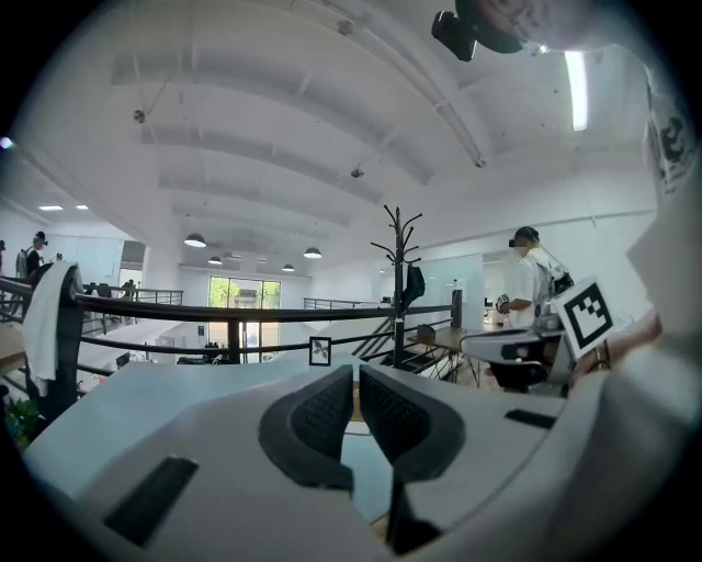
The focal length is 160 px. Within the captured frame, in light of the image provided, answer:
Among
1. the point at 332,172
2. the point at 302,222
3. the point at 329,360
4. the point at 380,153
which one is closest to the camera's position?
the point at 329,360

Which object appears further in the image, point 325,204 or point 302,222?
point 302,222

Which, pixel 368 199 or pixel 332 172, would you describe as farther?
pixel 368 199

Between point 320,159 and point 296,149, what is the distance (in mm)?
511

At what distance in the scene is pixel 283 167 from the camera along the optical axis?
275.4 cm

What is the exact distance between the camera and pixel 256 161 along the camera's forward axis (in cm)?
262.1

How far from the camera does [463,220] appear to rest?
8.204 ft

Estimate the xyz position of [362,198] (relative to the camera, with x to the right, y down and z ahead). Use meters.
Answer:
(0.226, -2.052, 3.823)

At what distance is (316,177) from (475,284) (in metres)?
4.509

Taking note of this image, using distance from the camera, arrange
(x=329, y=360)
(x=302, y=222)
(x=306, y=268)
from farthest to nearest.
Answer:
(x=306, y=268), (x=302, y=222), (x=329, y=360)

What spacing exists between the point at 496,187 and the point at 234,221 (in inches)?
257.86

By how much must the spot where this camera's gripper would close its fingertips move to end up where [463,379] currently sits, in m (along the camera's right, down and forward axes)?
(1.496, 1.293, 1.704)

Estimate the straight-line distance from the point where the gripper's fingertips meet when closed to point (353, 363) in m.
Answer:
0.826

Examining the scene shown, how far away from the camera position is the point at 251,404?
0.178ft

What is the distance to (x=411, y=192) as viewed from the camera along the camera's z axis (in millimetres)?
3373

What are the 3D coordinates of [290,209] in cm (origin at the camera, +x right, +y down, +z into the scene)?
(-175.0, -199.3, 419.4)

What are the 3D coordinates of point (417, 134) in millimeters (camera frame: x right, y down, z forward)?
(1028, -2359, 2034)

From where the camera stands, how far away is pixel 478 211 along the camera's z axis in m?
2.273

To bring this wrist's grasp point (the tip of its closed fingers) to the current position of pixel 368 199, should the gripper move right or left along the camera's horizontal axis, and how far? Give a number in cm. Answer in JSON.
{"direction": "right", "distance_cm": 36.2}

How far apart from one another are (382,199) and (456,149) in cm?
218.5

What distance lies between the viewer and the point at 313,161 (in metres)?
2.884

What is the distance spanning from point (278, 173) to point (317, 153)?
3.453ft

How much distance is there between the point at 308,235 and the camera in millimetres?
5843

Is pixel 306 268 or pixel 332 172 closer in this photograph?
pixel 332 172

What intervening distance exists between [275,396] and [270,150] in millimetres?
3844

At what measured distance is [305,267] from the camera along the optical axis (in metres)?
6.662

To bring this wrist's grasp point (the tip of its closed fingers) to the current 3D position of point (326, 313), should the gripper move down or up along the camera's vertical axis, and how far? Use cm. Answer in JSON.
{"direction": "down", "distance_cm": 16.7}
